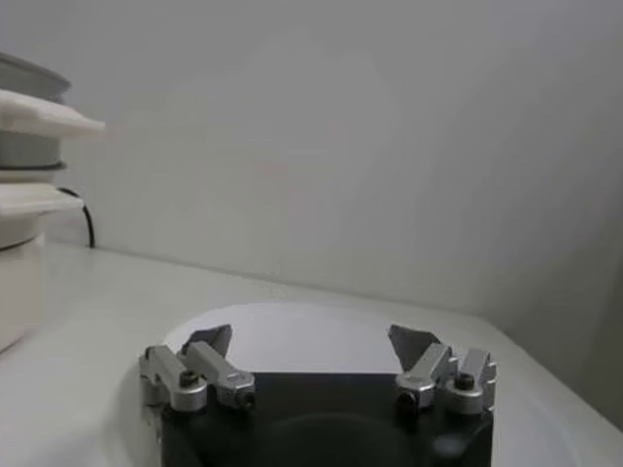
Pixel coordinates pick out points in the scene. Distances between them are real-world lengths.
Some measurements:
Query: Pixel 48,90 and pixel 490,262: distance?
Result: About 63.0 centimeters
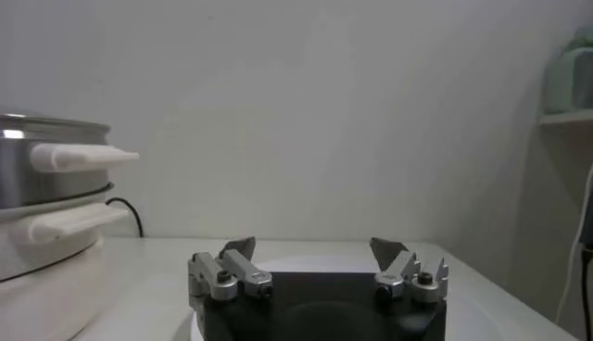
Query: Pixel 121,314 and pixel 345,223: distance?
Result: About 44.2 centimeters
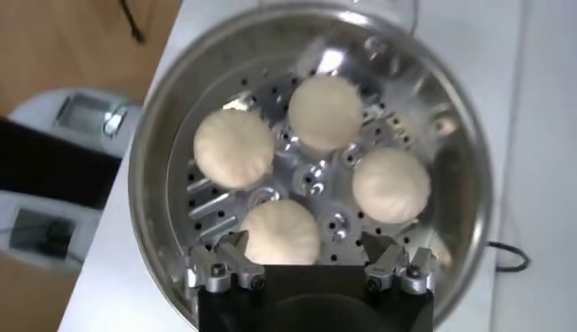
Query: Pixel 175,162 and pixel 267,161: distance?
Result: About 9.1 centimeters
